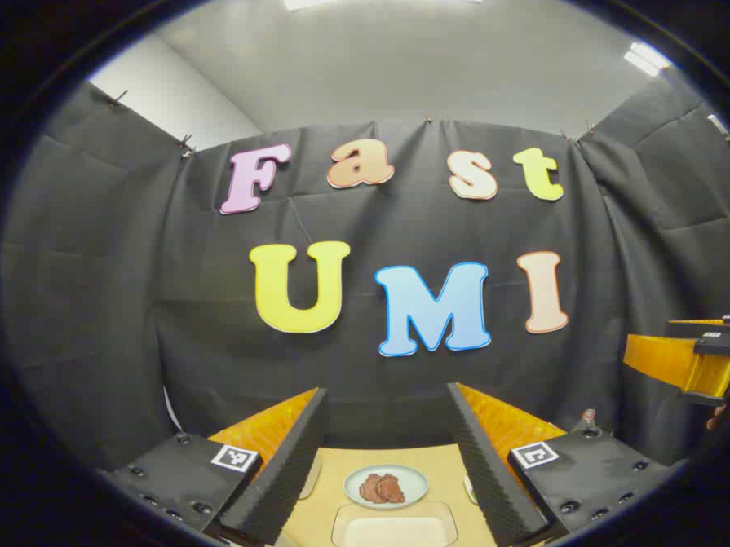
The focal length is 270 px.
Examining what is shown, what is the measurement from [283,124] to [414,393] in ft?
9.695

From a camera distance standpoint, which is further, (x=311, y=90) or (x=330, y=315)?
(x=311, y=90)

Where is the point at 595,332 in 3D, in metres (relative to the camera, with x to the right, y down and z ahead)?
(0.723, 0.211, 0.559)

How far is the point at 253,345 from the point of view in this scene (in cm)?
82.6

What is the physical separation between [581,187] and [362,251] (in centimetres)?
88.0

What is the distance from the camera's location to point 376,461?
0.621 meters

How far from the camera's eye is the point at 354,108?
204.6 centimetres

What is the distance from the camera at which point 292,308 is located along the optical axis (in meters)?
0.840

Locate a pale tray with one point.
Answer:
(394, 531)

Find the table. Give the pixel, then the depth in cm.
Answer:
(448, 460), 57.7 cm

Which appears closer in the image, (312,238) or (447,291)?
(447,291)

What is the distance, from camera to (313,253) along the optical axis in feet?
2.835

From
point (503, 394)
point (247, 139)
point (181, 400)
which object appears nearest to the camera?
point (503, 394)

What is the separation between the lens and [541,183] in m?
0.761

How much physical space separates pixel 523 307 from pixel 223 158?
1.437 m

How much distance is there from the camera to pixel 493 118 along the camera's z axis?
6.039 feet

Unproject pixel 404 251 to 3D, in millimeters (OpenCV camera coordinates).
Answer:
(127, -82, 837)

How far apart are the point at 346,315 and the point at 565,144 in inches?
48.10

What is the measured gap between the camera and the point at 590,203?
63.9 cm
